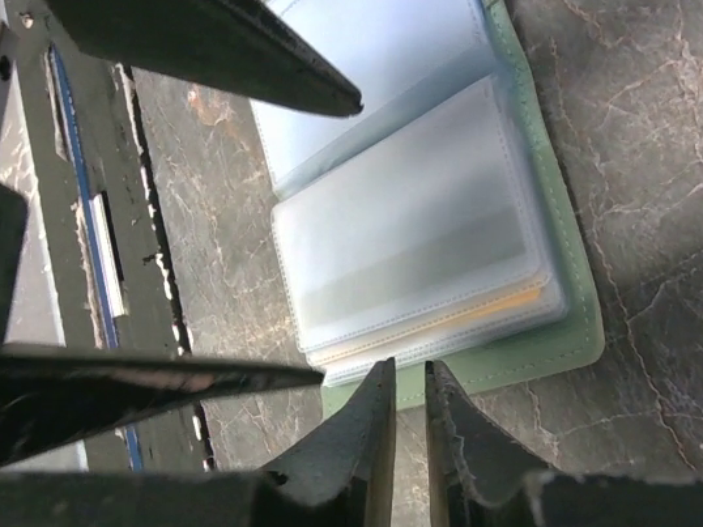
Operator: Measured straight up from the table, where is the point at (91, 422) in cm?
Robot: about 9.9 cm
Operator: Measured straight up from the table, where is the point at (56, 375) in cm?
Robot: about 10.5 cm
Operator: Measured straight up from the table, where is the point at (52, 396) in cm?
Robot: about 10.6 cm
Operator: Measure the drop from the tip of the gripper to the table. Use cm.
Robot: about 2.7 cm
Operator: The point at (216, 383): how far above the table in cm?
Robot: about 7.3 cm
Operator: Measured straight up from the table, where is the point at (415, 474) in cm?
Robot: about 0.0 cm
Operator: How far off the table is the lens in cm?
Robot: about 14.5 cm
